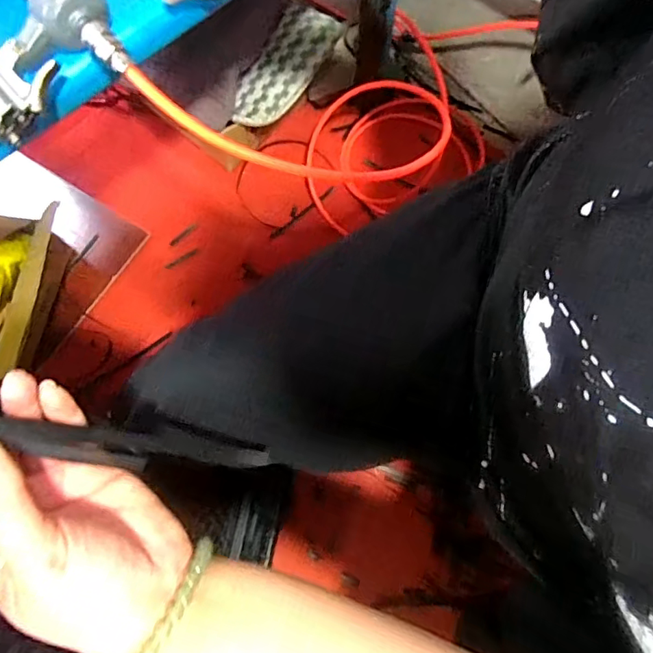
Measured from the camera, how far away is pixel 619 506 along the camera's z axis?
0.21 meters

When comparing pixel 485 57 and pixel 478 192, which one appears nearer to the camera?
pixel 478 192

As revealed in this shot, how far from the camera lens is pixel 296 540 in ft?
2.54

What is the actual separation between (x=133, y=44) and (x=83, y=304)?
0.56 m

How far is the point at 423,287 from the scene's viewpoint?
36.3cm

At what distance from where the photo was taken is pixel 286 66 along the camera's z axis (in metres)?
0.84

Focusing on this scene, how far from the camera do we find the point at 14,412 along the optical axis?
0.24 m

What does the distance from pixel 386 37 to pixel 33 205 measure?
29.41 inches

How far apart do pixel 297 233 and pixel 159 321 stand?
291 millimetres

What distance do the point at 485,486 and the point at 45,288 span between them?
2.575ft

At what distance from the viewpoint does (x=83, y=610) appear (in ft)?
0.74

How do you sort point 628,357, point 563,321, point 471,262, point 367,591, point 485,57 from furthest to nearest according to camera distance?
point 485,57
point 367,591
point 471,262
point 563,321
point 628,357

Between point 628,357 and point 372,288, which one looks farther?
point 372,288

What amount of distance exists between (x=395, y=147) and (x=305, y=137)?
0.18 m

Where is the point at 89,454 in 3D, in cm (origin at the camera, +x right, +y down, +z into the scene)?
(-12.3, 6.5, 26.3)

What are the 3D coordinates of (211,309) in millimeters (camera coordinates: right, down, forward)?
(-206, -35, 892)

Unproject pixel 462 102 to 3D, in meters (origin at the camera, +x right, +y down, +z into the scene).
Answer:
(0.271, -0.452, 0.985)

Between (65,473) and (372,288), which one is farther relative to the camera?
(372,288)

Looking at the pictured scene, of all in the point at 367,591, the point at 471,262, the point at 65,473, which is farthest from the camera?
the point at 367,591

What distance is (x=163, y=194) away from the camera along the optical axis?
954 mm

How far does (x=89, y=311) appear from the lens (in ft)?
2.92

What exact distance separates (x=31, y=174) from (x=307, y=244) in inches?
22.71

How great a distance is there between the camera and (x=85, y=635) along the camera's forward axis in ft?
0.74
